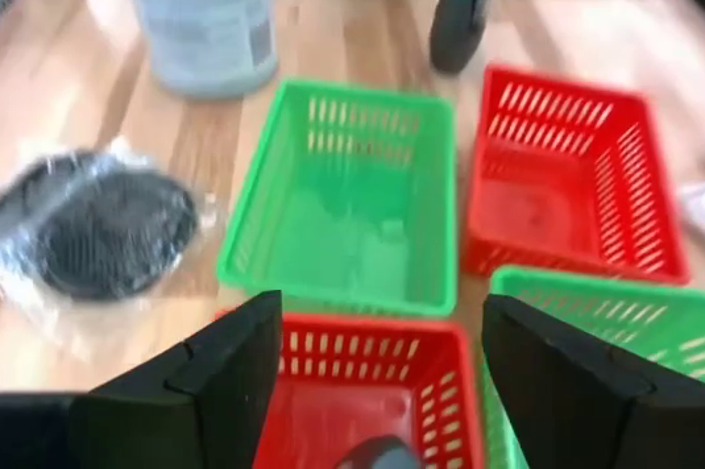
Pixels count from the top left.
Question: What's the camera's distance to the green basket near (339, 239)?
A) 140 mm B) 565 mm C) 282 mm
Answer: C) 282 mm

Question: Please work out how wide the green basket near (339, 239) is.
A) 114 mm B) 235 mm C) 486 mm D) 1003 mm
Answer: A) 114 mm

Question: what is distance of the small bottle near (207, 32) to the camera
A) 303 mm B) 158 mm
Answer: A) 303 mm

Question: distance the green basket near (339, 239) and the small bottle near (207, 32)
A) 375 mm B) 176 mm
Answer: B) 176 mm

